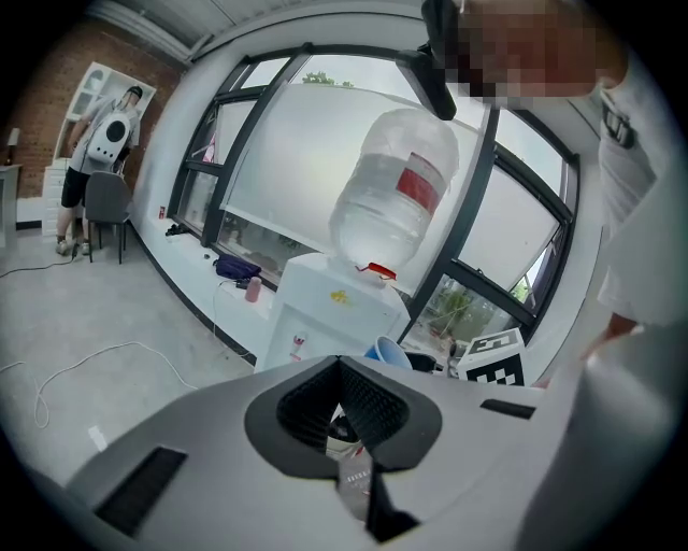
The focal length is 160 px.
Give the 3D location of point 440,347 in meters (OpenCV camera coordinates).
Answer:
(0.723, 0.531, 1.032)

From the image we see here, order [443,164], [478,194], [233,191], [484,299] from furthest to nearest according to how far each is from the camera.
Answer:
[233,191]
[484,299]
[478,194]
[443,164]

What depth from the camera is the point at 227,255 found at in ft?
3.34

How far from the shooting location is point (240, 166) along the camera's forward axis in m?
1.07

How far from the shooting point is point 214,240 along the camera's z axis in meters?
1.21

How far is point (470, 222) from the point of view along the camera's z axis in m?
0.73

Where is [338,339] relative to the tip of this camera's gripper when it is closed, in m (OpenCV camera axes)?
(-0.018, 0.106, 0.275)

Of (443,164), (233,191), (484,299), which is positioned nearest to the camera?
(443,164)

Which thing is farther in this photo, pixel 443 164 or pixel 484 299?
pixel 484 299

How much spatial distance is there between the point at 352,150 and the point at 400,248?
908 mm

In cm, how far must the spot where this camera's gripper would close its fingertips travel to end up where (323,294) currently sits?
22.7

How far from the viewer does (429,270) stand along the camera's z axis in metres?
0.83

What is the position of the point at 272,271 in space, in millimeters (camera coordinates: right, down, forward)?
(-529, -25, 1179)

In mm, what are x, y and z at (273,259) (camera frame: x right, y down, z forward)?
(-513, -114, 1162)

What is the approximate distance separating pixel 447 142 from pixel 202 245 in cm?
169.9

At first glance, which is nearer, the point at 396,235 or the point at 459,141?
the point at 396,235

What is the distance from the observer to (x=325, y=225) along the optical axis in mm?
1009

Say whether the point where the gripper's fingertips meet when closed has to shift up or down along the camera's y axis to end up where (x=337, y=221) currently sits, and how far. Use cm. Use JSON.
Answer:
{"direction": "up", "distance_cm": 17.8}

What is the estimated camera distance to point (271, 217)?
42.72 inches

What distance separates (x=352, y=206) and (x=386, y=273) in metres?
0.18

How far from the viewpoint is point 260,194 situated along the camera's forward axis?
107.6 cm

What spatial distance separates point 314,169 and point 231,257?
32.80 inches

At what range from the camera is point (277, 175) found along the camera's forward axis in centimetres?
102.5

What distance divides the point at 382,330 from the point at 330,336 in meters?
0.13

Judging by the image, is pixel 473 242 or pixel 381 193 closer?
pixel 381 193

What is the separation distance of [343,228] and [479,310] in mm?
1169

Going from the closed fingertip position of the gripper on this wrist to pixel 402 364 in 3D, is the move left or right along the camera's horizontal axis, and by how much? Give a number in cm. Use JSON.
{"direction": "right", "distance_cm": 8.3}
